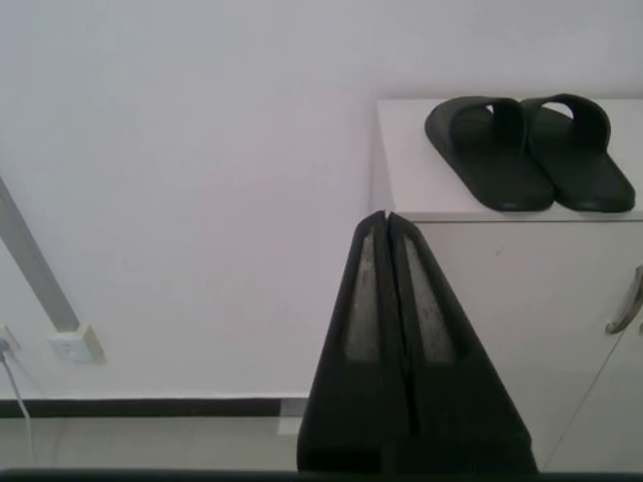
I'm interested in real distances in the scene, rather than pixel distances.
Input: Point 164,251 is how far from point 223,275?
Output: about 9.7 cm
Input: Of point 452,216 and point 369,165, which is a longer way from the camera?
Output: point 369,165
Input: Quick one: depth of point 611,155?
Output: about 39.9 cm
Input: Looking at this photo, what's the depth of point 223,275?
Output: about 71.7 cm
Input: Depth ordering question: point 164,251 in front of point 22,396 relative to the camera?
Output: yes
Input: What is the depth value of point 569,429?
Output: about 52.7 cm
